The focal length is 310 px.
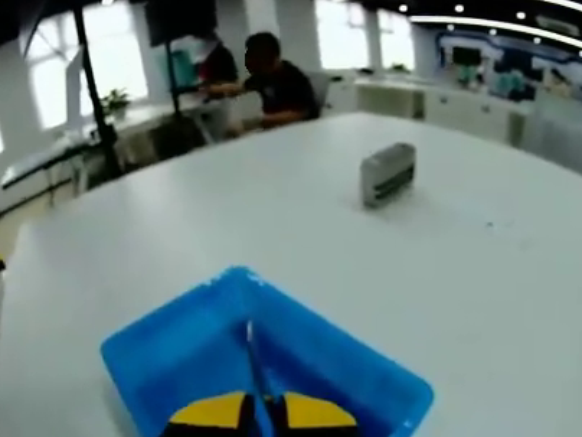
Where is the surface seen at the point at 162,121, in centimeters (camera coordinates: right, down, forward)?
(-83.3, -65.5, 182.0)

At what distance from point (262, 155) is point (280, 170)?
12.6 cm

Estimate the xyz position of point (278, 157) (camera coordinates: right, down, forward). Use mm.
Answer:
(-25, -130, 645)

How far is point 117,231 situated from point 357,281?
0.355 metres

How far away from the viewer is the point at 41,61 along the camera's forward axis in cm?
243.8

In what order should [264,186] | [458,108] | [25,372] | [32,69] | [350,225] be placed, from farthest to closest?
[32,69] → [458,108] → [264,186] → [350,225] → [25,372]

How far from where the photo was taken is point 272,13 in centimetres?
304.4

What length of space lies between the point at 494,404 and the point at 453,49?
5499 mm

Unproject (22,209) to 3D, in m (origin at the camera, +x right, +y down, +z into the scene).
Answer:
(-3.336, -0.196, 2.731)

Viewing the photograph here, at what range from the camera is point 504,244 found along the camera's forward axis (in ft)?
1.047

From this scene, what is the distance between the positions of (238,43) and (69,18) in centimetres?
243.1

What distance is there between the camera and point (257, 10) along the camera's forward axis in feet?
10.452

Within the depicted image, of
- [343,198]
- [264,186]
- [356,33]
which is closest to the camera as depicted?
[343,198]

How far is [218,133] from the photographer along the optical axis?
2271 mm

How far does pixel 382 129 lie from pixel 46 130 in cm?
389.9

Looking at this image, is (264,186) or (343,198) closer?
(343,198)

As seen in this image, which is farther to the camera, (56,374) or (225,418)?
(56,374)

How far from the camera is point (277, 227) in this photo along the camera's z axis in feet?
1.268

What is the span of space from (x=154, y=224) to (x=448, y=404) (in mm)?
423

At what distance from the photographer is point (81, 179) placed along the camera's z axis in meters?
1.825

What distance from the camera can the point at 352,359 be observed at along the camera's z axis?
16.1cm

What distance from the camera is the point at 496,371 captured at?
0.177m

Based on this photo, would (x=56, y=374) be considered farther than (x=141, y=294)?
No
